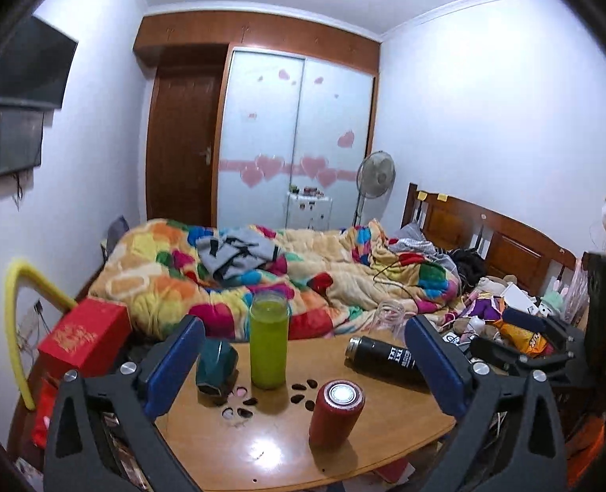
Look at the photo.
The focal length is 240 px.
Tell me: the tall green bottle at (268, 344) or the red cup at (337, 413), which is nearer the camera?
the red cup
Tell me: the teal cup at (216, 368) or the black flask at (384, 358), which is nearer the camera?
the teal cup
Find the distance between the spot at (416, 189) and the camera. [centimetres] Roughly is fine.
177 cm
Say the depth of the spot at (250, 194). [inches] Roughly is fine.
90 in
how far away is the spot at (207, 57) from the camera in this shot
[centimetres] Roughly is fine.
189 cm
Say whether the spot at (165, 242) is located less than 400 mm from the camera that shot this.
no
